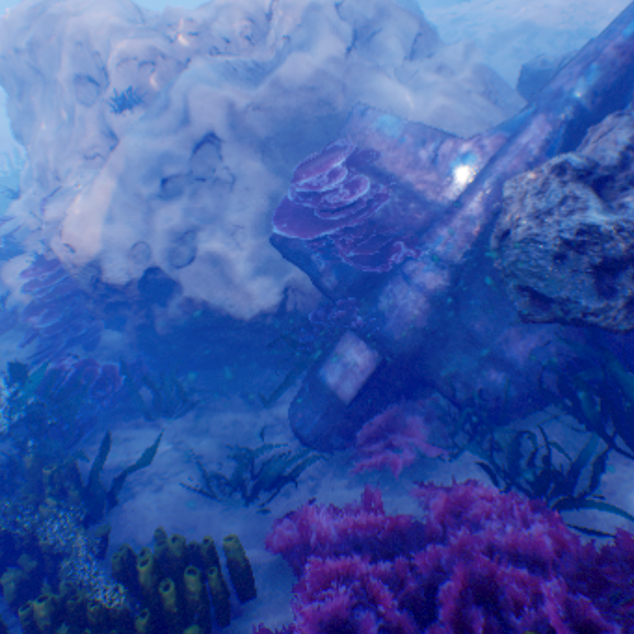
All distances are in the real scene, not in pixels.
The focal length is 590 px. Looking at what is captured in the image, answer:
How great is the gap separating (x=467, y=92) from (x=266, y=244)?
4.29 m

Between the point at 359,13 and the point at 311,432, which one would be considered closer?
the point at 311,432

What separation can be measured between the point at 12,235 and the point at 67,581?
9.01m

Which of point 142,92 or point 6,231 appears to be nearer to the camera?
point 142,92

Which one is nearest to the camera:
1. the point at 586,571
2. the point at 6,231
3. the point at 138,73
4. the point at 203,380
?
the point at 586,571

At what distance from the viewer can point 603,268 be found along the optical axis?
16.6 ft

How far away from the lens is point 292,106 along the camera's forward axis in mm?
9549

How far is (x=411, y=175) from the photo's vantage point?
7.94 meters

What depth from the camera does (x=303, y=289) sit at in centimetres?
883

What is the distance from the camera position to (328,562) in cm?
480

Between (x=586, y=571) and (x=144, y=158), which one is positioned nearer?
(x=586, y=571)

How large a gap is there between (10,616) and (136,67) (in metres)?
9.72

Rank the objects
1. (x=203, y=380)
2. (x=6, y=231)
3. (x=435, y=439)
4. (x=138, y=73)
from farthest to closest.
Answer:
1. (x=6, y=231)
2. (x=138, y=73)
3. (x=203, y=380)
4. (x=435, y=439)

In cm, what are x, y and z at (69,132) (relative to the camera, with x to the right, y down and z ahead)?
(-534, -403, 1261)

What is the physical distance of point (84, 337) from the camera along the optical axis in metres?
11.0

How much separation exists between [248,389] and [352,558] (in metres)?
5.46

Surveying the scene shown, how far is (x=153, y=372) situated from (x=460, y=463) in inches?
228

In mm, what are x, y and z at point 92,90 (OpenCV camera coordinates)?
(-4796, -4885, 12325)

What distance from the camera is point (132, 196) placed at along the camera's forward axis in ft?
31.4

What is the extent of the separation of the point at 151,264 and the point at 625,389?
22.4 feet

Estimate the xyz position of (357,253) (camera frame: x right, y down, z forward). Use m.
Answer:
(0.56, -0.89, 7.96)

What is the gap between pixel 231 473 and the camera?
7367 mm

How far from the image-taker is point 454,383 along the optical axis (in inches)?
303
